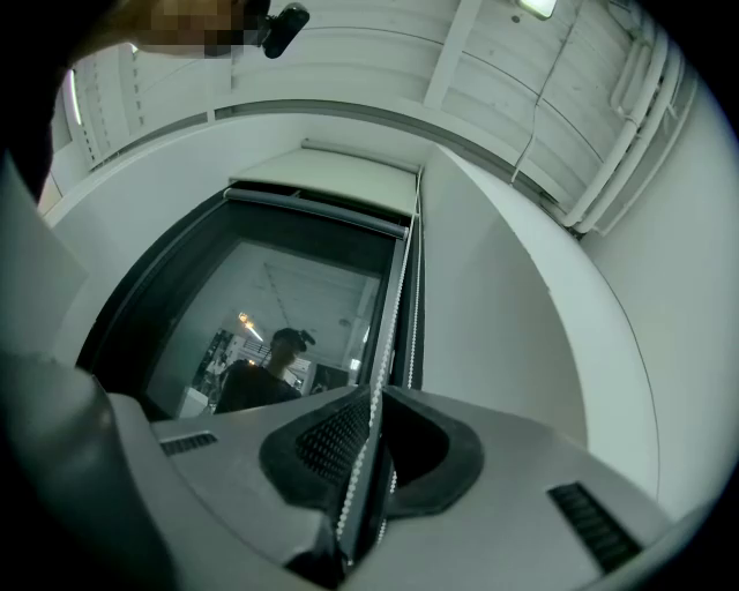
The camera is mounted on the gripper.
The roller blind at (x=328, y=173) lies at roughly 63.7 centimeters from the camera.
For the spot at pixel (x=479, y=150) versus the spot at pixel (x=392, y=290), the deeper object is the spot at pixel (x=479, y=150).
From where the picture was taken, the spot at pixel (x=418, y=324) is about 34.1 centimeters away.
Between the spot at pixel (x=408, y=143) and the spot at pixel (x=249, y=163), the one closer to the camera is the spot at pixel (x=249, y=163).
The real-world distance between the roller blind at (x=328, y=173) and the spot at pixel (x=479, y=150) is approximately 113.3 centimeters.
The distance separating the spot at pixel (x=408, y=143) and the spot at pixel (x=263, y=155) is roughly 76.5 centimeters.
